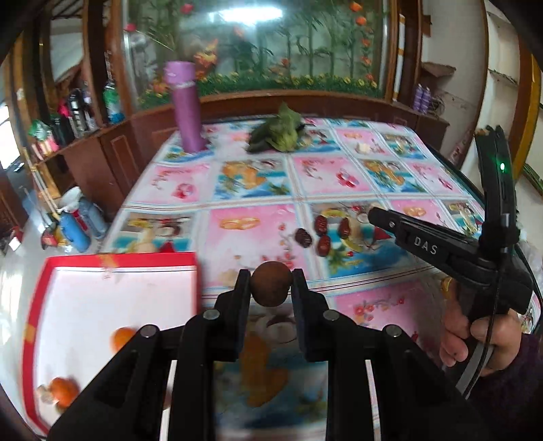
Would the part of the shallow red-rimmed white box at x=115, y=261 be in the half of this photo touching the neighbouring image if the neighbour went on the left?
Yes.
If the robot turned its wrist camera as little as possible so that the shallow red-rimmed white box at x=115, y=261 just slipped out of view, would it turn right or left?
Right.
